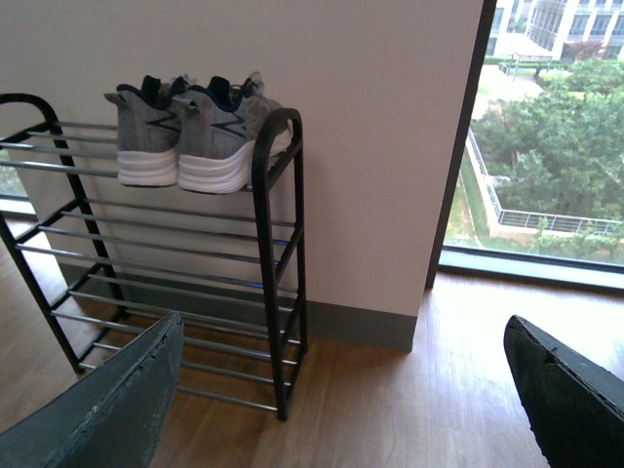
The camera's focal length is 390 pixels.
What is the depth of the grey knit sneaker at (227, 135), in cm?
46.0
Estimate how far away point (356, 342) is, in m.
0.93
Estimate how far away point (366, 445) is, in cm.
73.8
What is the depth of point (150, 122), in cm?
48.1
